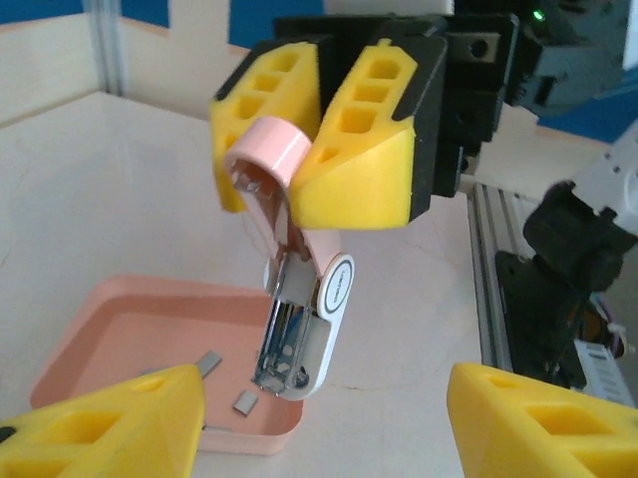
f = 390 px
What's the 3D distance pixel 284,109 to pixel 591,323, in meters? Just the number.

0.496

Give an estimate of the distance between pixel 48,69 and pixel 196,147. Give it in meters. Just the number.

0.284

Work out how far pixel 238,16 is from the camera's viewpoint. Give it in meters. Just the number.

0.664

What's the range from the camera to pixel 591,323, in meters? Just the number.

0.462

